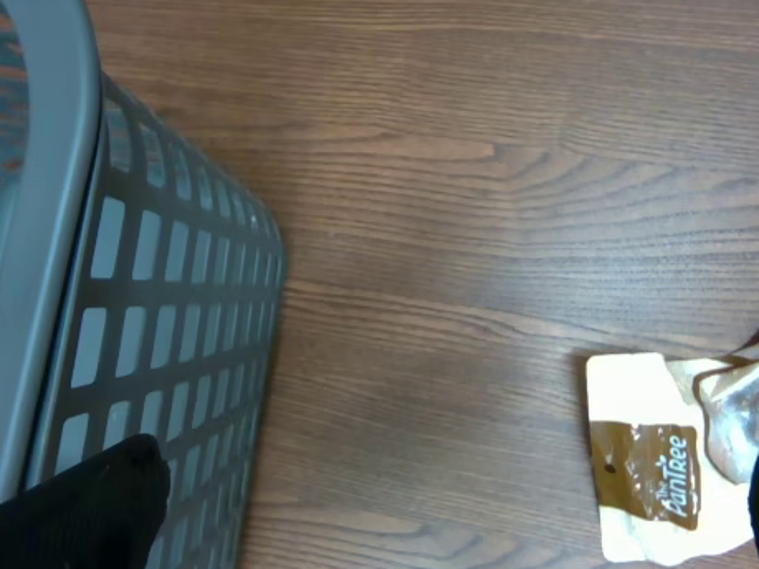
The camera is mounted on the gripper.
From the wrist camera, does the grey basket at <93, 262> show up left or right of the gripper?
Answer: I'm going with left.
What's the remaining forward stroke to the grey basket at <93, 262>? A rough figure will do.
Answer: 3 in forward.
